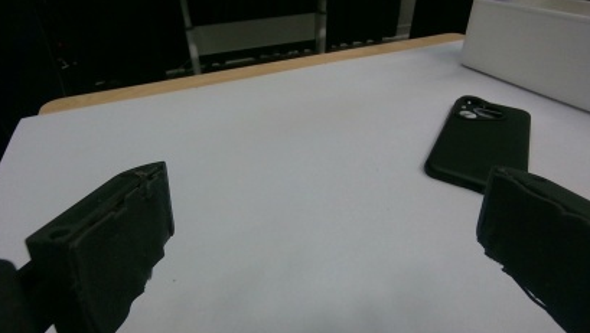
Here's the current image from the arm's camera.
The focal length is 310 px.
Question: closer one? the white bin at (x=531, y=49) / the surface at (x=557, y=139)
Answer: the surface at (x=557, y=139)

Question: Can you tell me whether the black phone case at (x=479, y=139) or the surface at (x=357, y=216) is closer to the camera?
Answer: the surface at (x=357, y=216)

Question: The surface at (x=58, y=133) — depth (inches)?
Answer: 12.6 inches

